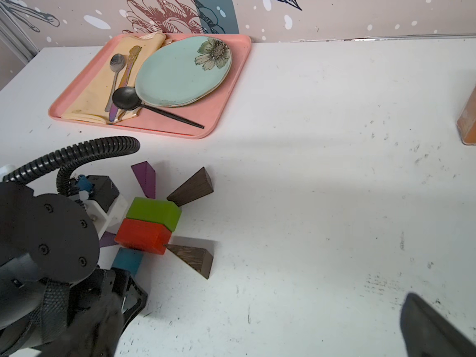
Q1. quick check: the pink tray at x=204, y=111 left or right of the tool tip
(A) right
(B) left
A1. B

Q2. Compared with the jaws, is the green brick on the left or the right?
(A) left
(B) right
A2. A

Q3. Robot, how far forward along the approach axis is the pink tray from your fingertips?
(A) 193mm
(B) 413mm
A3. B

